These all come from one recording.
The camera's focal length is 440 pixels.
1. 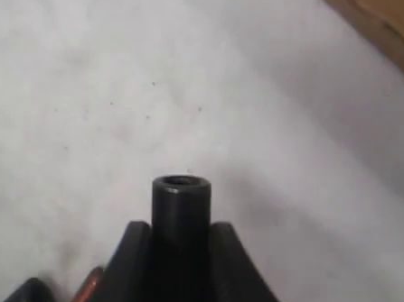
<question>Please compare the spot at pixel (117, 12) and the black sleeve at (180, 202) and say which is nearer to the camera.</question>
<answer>The black sleeve at (180, 202) is in front.</answer>
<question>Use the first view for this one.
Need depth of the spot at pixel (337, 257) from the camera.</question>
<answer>Its depth is about 0.165m.</answer>
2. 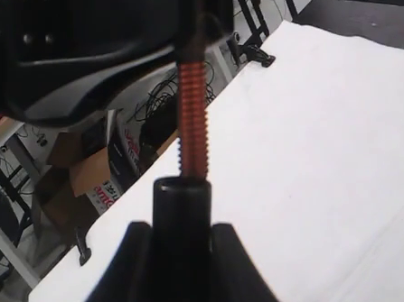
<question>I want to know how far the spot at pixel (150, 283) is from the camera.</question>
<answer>Around 0.112m.</answer>
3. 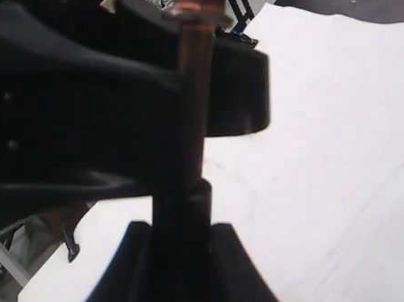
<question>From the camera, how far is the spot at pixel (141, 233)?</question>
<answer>Its depth is about 0.109m.</answer>
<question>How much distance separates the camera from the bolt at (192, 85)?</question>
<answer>0.106m from the camera.</answer>
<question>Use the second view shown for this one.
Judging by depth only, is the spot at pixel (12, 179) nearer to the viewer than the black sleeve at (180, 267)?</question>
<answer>no</answer>
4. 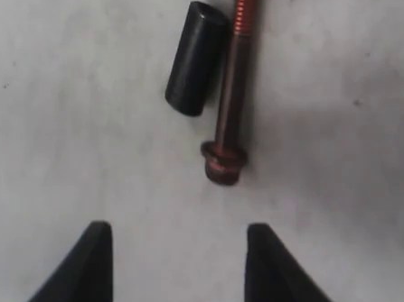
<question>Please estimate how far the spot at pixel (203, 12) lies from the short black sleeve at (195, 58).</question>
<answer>That's roughly 0.018m.</answer>
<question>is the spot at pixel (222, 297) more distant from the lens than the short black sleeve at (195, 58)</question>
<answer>yes</answer>
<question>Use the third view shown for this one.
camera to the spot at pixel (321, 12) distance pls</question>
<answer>Approximately 0.638m.</answer>
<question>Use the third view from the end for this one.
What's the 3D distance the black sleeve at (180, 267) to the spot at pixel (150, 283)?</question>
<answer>The distance is about 0.009m.</answer>
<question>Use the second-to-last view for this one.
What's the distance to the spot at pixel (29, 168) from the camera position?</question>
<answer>0.125m or so.</answer>
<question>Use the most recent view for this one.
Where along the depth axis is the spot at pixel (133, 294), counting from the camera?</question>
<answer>About 0.239m.</answer>
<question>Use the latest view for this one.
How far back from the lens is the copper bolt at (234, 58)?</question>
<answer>Close to 0.175m.</answer>
